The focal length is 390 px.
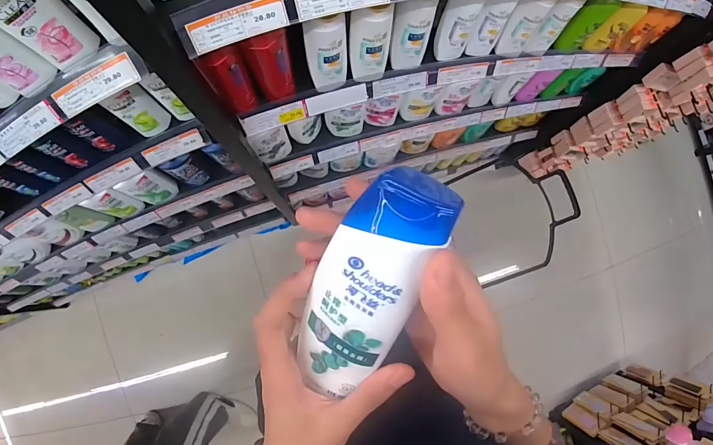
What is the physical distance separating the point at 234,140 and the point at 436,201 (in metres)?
0.48

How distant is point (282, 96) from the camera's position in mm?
551

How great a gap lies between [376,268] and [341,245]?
23 mm

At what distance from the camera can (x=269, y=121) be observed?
0.58 meters

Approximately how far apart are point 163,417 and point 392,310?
1653mm

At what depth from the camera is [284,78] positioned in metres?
0.51

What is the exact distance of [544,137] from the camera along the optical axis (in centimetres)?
118.0

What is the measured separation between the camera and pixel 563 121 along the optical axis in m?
1.04

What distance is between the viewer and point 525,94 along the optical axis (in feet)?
2.71

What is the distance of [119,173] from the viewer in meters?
0.53

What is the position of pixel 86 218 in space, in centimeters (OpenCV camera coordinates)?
(-57.1, -3.1, 69.1)

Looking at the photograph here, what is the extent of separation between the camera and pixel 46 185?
468 mm

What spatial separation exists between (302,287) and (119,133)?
0.43m

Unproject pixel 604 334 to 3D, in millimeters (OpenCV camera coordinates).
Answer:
(1230, 482, 1573)

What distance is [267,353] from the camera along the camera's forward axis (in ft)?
0.74

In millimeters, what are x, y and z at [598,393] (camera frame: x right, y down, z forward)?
(1058, 667, 1310)
